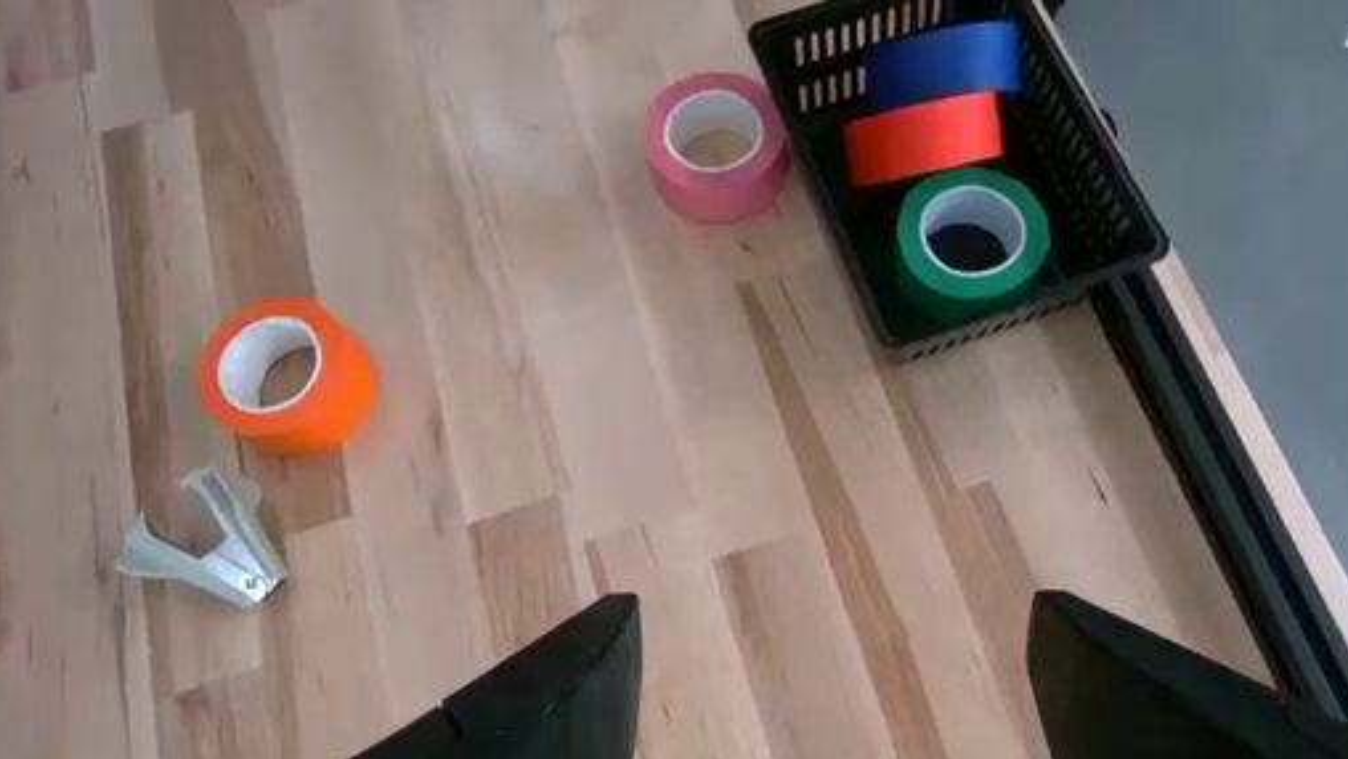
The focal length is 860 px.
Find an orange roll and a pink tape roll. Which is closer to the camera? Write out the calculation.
Orange roll: at (301, 425), depth ≈ 33.8 cm
Pink tape roll: at (717, 102), depth ≈ 37.9 cm
Depths: 33.8 < 37.9
Closer: orange roll
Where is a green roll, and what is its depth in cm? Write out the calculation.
Position in the image: (967, 197)
Edge pixels: (901, 263), (1045, 215)
Apparent span = √((1045 - 901)² + (263 - 215)²) = 152 px
True span ≈ 6.1 cm
Depth = focal length · true span / apparent span = 860 · 6.1 / 152 = 34.5 cm
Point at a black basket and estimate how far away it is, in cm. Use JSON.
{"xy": [813, 43], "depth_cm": 36.0}
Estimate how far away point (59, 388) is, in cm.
37.2
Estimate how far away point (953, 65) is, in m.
0.325
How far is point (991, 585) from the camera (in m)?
0.330
